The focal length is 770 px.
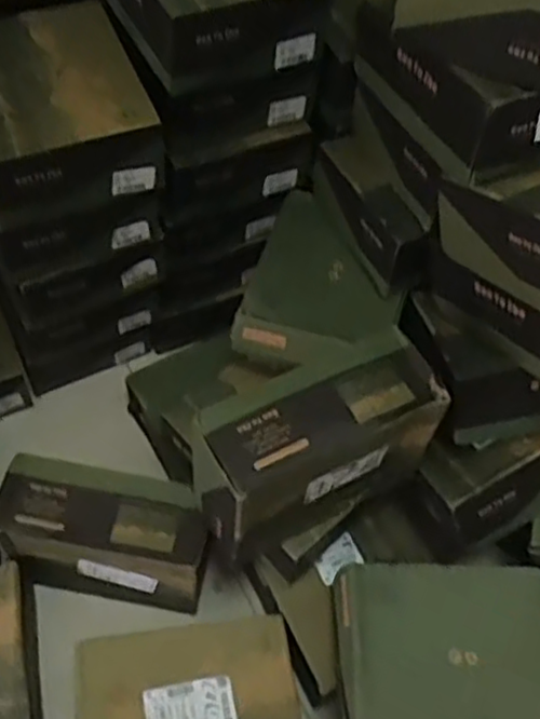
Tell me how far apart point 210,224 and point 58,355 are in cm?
37.2

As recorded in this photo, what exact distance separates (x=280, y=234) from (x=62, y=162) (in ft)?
1.461

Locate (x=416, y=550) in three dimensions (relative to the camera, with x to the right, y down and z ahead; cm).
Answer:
(25.4, 33.0, 137.9)

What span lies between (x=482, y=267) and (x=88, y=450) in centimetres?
88.3

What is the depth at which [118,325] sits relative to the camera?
4.822ft

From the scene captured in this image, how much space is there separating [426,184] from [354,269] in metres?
0.208

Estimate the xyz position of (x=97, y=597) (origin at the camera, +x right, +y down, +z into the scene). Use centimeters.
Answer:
(-29.9, 41.1, 135.2)

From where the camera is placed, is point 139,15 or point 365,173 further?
point 365,173

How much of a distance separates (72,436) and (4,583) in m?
0.379

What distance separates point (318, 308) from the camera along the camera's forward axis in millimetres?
1324

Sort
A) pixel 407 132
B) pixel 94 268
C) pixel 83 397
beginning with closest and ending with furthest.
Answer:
pixel 407 132 < pixel 94 268 < pixel 83 397

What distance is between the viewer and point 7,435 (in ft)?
4.967

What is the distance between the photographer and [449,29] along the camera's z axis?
940mm

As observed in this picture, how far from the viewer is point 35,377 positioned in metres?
1.463

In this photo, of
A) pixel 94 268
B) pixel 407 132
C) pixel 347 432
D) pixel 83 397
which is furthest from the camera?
pixel 83 397

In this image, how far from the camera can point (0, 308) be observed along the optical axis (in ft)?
4.869

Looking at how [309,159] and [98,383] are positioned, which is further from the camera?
[98,383]

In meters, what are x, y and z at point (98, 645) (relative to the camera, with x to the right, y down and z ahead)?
(-0.261, 0.433, 1.192)

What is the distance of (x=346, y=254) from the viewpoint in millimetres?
1296

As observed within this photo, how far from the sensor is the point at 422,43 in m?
0.976

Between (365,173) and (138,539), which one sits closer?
(138,539)

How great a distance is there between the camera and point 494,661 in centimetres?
112.2

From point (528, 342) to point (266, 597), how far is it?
2.012ft
